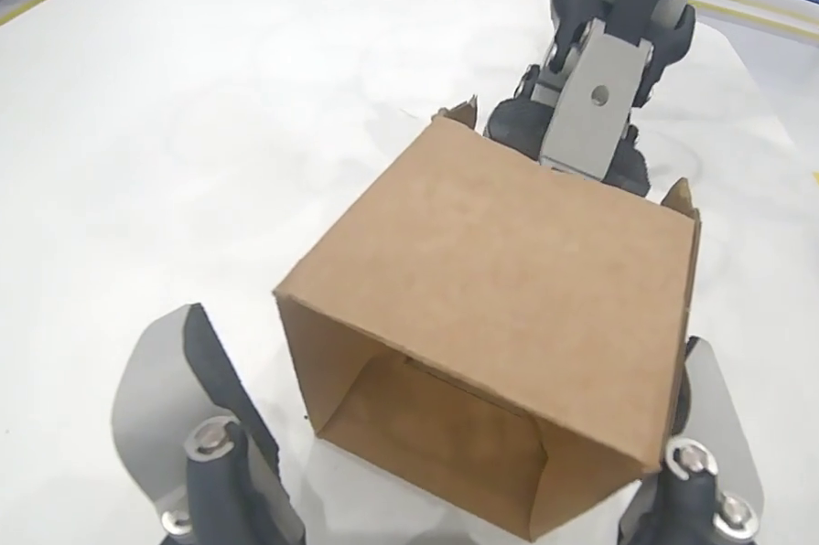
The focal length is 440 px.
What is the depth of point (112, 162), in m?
0.211
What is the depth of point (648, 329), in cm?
9.2
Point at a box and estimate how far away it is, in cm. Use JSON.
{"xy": [518, 256], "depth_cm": 9.9}
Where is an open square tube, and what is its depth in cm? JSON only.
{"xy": [492, 287], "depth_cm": 9.4}
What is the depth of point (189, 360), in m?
0.087
